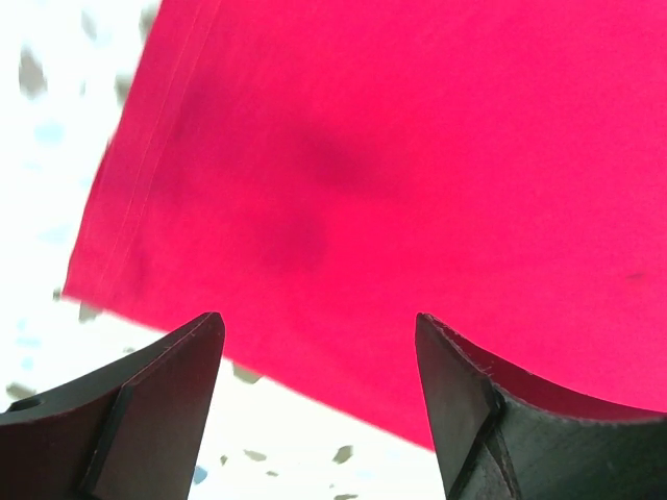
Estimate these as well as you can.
**Question:** Which of point <316, 416> and point <486, 54> is the camera farther from? Reply in plain English.
**Answer:** Of point <316, 416> and point <486, 54>, the one farther from the camera is point <316, 416>.

**Question:** How much farther away does point <305, 256> sit than point <285, 23>? Roughly is fine. Reply in plain English.
**Answer:** Taking point <285, 23> as the reference, point <305, 256> is farther away by 46 mm.

**Question:** From the camera, how far is point <207, 394>? Roughly is fine. Reply in plain English.
**Answer:** Point <207, 394> lies at roughly 130 mm from the camera.

**Question:** From the camera, how far is point <359, 46>? Roughly is fine. Reply in plain English.
**Answer:** Point <359, 46> has a depth from the camera of 179 mm.

